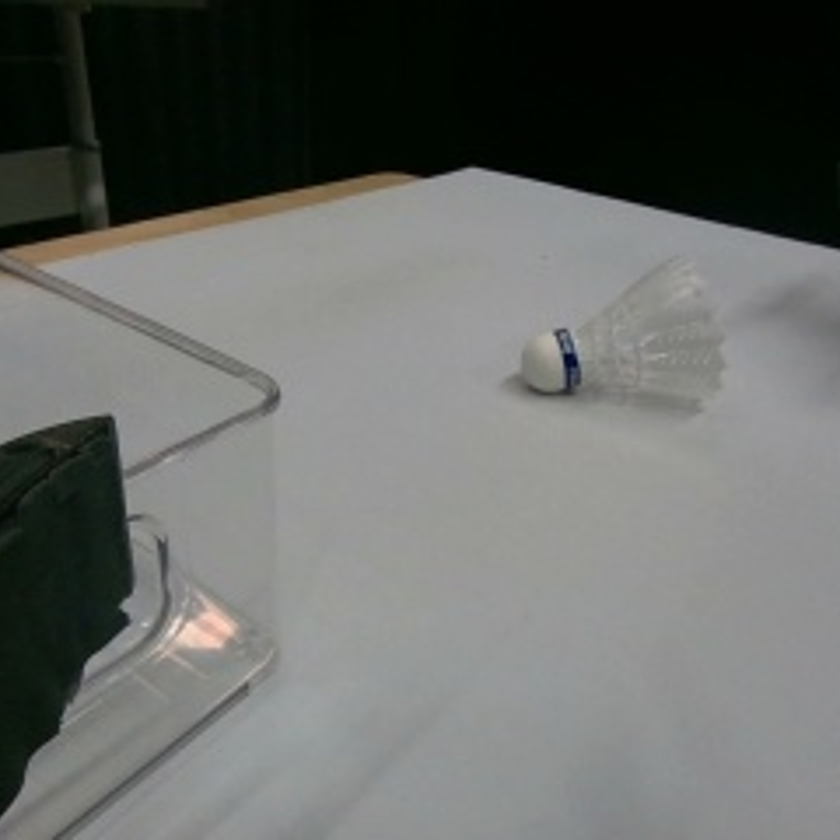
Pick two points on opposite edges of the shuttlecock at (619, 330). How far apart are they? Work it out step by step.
Physical span ≈ 6.8 cm
Edge pixels: (554, 330), (719, 330)
Apparent span = 719 − 554 = 165 px
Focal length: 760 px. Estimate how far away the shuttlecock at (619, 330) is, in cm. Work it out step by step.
Distance from the camera = focal length × physical span ÷ apparent span = 760 × 6.8 ÷ 165 = 31.3 cm
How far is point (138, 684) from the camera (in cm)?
15.7
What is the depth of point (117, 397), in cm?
20.0
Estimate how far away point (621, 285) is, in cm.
47.2
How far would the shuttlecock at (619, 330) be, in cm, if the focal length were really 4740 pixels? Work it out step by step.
Distance from the camera = focal length × physical span ÷ apparent span = 4740 × 6.8 ÷ 165 = 195.3 cm
